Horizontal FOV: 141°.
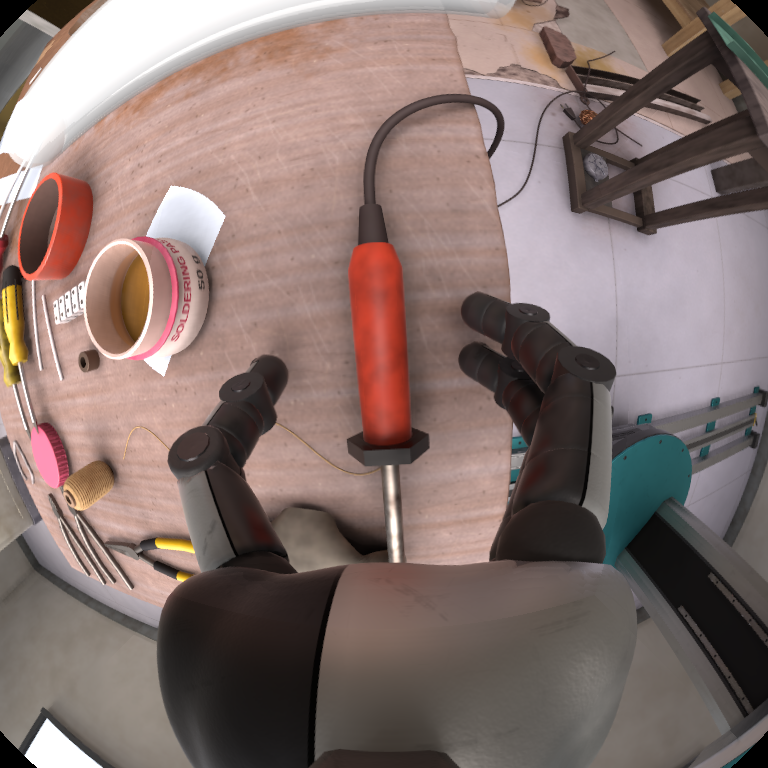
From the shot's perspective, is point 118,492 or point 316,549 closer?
point 316,549

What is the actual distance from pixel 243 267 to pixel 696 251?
3.915 ft

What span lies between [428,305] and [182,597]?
142 millimetres

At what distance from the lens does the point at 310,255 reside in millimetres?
140

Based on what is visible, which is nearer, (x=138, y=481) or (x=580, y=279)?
(x=138, y=481)

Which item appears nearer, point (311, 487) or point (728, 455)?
point (311, 487)

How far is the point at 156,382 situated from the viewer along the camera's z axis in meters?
0.158

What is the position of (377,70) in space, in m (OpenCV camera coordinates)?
(-0.004, -0.176, 0.112)

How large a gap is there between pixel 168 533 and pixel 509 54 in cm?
118.3

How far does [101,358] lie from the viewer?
0.156 meters

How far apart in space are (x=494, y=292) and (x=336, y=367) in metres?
0.087

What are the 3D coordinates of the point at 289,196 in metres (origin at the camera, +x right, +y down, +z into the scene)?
(-0.048, -0.095, 0.133)

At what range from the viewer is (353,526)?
177 millimetres

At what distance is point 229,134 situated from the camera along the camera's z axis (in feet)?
0.401

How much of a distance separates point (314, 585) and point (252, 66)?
0.810ft

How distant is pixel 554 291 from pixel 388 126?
65.7 centimetres

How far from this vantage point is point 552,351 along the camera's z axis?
78 millimetres

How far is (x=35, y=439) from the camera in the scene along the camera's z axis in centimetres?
16.1

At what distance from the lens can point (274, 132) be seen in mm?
123

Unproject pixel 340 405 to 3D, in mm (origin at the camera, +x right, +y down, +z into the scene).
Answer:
(-22, 11, 158)

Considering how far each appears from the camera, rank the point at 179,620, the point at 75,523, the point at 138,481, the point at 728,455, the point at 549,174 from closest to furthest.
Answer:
the point at 179,620 → the point at 138,481 → the point at 75,523 → the point at 549,174 → the point at 728,455

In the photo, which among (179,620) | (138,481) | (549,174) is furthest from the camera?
(549,174)

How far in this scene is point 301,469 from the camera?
0.168 meters
